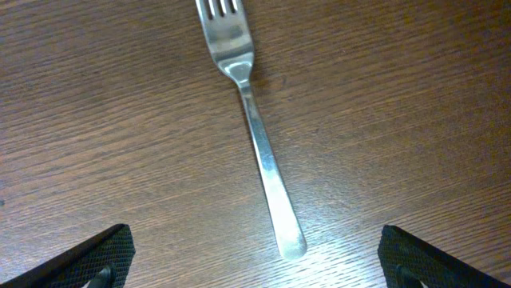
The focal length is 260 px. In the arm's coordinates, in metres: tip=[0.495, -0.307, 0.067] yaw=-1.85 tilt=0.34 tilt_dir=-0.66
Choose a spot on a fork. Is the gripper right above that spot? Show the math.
Fork: pixel (222, 16)
Spot straight below the gripper: (238, 184)
Gap right in the image: about -0.009 m
Gap up in the image: about 0.099 m
Image right, in the arm's axes = (cos(yaw), sin(yaw)) = (cos(-1.85), sin(-1.85)) = (-0.276, -0.961)
Image up, in the arm's axes = (-sin(yaw), cos(yaw)) = (0.961, -0.276)
Move = gap right * image right + gap up * image up = -0.009 * (-0.276, -0.961) + 0.099 * (0.961, -0.276) = (0.098, -0.019) m
Goal = tip + move = (0.495, -0.307) + (0.098, -0.019) = (0.593, -0.326) m
Distance to move = sqrt(0.098^2 + (-0.019)^2) = 0.100 m
Lined up (within 0.02 m)? 0.100 >= 0.02, so no
